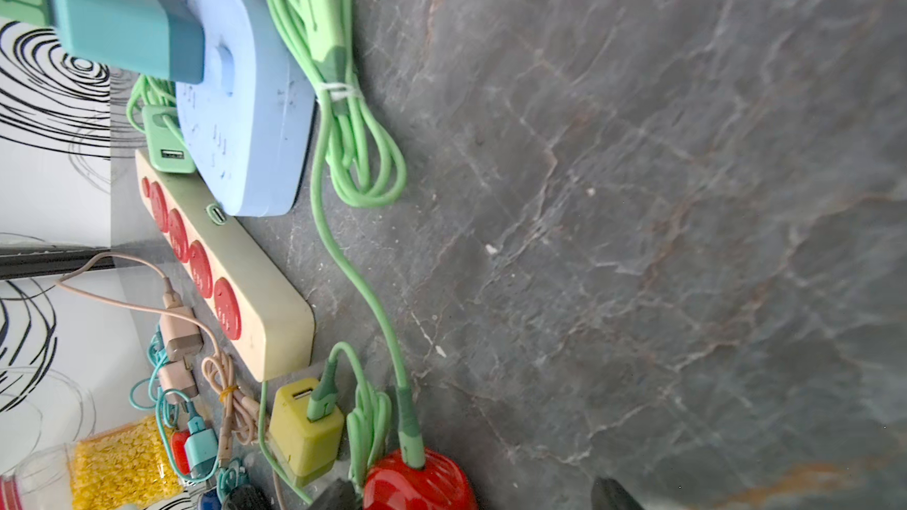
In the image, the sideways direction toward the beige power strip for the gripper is left.
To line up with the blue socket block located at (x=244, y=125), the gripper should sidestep left.
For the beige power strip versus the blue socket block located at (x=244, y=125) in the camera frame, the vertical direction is down.
